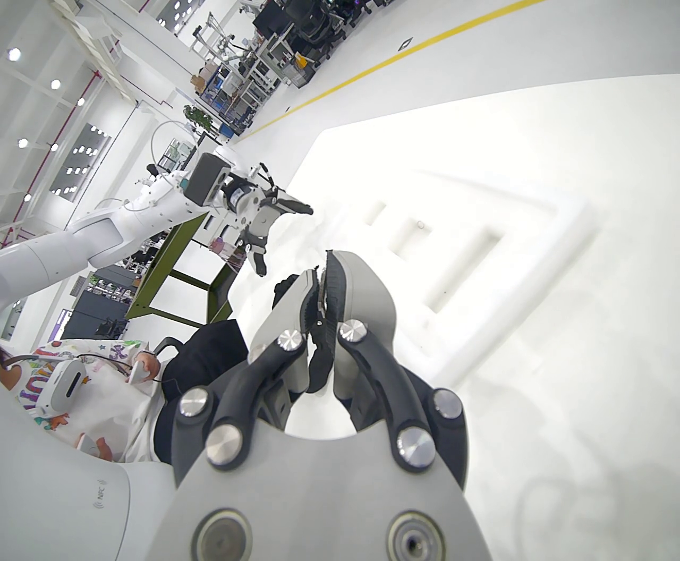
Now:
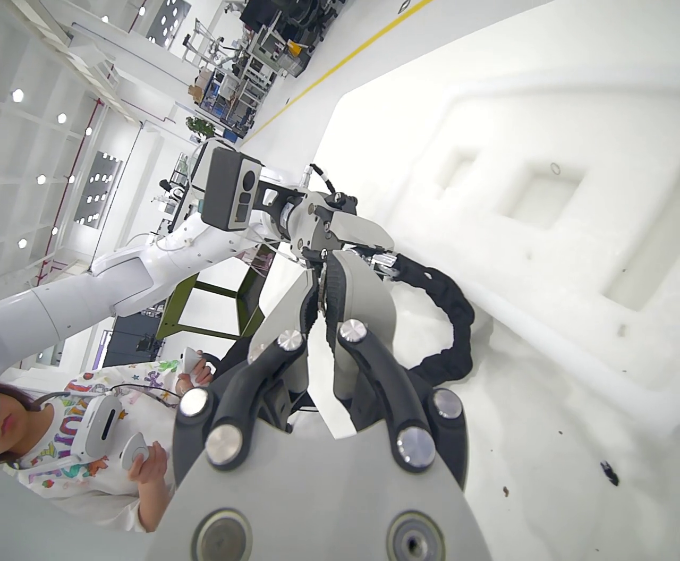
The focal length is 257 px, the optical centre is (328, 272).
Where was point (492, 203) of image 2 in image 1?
[388, 241]
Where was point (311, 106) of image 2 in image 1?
[308, 118]
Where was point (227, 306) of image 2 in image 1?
[198, 297]
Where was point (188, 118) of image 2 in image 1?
[186, 106]
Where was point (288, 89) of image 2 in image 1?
[289, 98]
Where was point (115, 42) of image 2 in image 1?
[124, 19]
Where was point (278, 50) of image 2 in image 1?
[285, 59]
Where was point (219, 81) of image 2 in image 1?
[223, 75]
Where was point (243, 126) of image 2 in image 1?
[240, 124]
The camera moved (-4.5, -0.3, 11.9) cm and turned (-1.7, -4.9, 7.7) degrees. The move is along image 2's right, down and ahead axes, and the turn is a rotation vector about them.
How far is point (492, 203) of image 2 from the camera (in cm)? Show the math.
Same point in image 1: (388, 241)
Lens distortion: too large to triangulate
Depth ~ 22.3 cm
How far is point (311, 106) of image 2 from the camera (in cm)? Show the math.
Same point in image 1: (308, 118)
Lens distortion: small
With the camera's turn undone = (308, 118) rotated by (1.7, 4.9, -7.7) degrees = (309, 111)
Shift in y = 111 - 106 = 5 px, too small to triangulate
Depth ~ 298.7 cm
